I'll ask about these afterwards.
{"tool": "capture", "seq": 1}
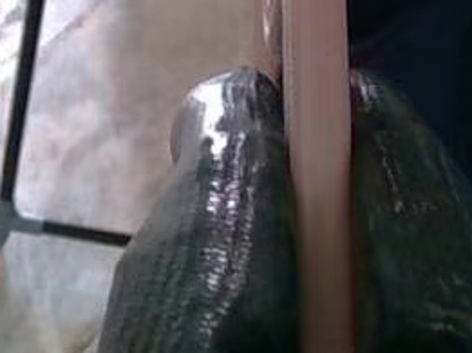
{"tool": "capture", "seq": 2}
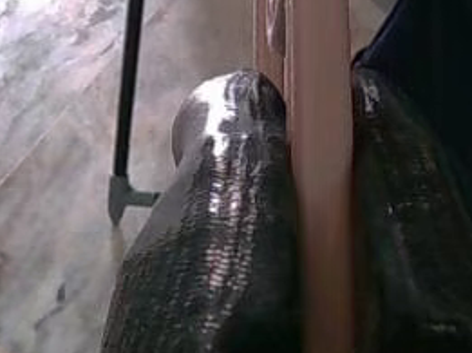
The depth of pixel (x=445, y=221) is 6.3 cm.
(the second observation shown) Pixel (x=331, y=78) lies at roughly 7.2 cm from the camera.
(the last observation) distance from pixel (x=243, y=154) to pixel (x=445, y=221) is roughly 1.9 cm
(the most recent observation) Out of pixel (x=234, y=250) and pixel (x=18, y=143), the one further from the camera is pixel (x=18, y=143).
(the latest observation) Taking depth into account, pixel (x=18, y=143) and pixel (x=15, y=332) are 24.2 cm apart.
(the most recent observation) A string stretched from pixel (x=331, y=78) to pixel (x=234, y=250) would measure 2.1 cm.
